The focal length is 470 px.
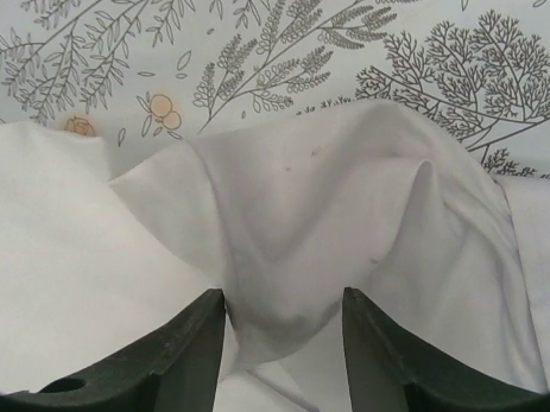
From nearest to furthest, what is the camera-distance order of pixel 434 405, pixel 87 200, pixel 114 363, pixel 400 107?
pixel 434 405 → pixel 114 363 → pixel 400 107 → pixel 87 200

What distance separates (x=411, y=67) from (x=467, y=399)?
145mm

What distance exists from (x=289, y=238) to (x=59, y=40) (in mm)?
131

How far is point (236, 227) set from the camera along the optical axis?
18.0 centimetres

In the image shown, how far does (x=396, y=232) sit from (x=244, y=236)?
58 millimetres

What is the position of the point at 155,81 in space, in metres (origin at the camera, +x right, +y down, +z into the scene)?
(-0.051, -0.053, 0.203)

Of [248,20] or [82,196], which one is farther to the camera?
[82,196]

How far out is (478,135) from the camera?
182mm

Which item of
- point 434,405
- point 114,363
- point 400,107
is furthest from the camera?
point 400,107

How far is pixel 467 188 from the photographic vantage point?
7.11 inches

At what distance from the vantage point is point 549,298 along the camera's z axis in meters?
0.18

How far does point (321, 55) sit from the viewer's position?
0.611 ft

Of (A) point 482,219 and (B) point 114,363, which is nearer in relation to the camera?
(B) point 114,363

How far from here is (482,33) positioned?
0.566ft

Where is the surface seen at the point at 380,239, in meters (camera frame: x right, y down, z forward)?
(0.040, 0.013, 0.175)

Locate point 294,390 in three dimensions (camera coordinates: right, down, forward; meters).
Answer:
(0.009, 0.090, 0.222)

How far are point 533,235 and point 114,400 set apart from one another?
175mm

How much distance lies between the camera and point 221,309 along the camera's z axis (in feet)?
0.46

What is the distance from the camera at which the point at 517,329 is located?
7.27 inches

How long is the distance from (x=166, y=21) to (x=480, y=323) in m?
0.18

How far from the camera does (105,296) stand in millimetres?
220

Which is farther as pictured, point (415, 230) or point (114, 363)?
point (415, 230)

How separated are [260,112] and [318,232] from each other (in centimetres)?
5.7
